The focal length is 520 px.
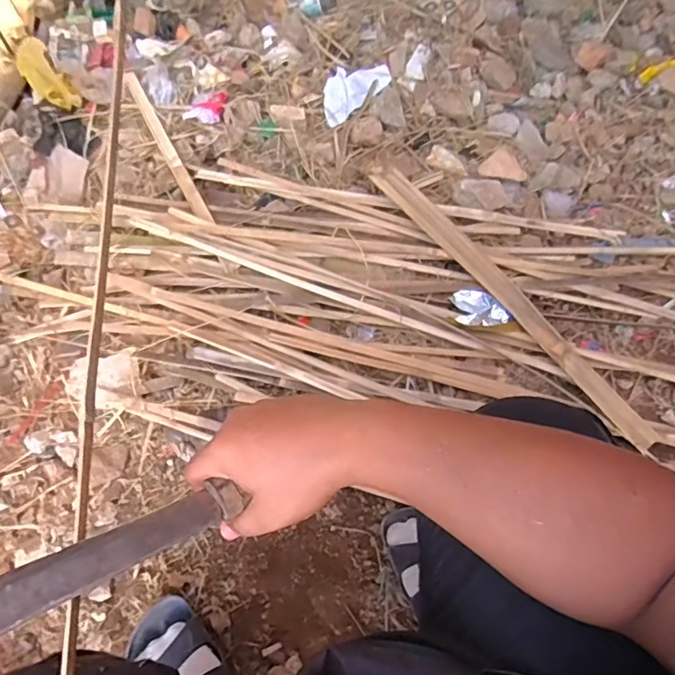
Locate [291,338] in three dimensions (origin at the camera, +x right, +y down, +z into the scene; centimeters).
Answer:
(-7.3, 0.3, 85.2)

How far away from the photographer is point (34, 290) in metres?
0.909

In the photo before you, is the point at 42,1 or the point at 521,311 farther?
the point at 42,1

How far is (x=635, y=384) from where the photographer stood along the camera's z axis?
0.857 metres

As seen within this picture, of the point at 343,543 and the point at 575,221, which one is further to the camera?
the point at 575,221

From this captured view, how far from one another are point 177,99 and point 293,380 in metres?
0.673

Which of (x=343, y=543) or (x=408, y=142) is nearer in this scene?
(x=343, y=543)

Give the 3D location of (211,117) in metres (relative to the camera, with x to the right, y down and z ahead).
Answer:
(-0.246, -0.428, 1.064)

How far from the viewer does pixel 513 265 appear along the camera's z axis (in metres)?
0.905

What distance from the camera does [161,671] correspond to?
378 mm

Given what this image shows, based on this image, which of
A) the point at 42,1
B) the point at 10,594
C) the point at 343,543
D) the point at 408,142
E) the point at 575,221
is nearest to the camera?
the point at 10,594

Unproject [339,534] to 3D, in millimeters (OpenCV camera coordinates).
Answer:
(3, 297, 770)

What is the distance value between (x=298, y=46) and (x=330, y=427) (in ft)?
3.643

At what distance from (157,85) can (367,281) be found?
62.9cm

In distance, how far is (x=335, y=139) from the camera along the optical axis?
1.067 metres

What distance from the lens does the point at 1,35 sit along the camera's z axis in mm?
1161

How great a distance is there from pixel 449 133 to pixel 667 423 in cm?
69.4

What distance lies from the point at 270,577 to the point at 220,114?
85.4cm

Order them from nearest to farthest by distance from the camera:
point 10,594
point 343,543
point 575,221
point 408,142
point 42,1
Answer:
point 10,594 < point 343,543 < point 575,221 < point 408,142 < point 42,1

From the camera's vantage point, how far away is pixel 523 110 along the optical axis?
1.089 metres

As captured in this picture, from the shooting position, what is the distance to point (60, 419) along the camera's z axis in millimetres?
818

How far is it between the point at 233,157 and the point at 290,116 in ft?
0.473

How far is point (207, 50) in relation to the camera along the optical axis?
1.188m
